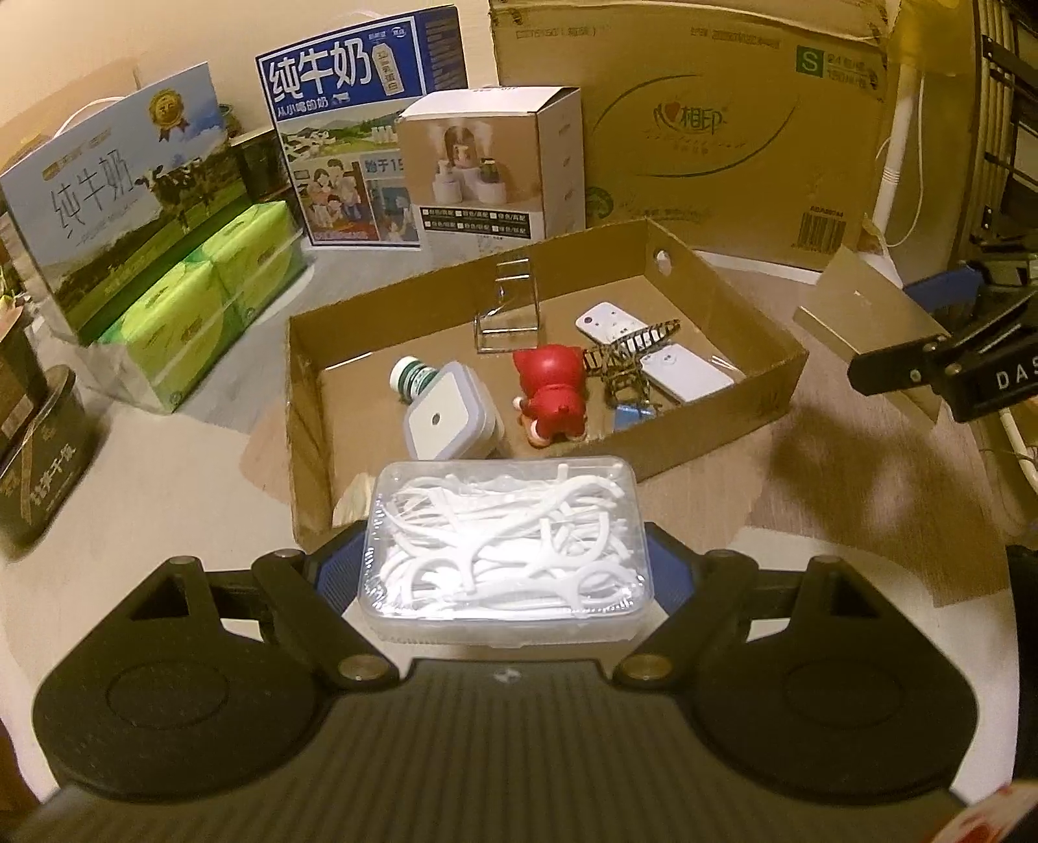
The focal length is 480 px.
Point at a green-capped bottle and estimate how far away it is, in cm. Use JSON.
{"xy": [412, 377], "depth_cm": 33.9}
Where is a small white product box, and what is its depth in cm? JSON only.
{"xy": [494, 169], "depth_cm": 35.5}
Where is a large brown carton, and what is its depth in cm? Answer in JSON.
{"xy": [701, 124], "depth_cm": 37.6}
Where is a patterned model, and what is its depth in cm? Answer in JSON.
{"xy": [623, 354], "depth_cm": 35.6}
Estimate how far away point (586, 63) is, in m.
0.368
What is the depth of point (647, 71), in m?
0.355
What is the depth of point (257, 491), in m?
0.318
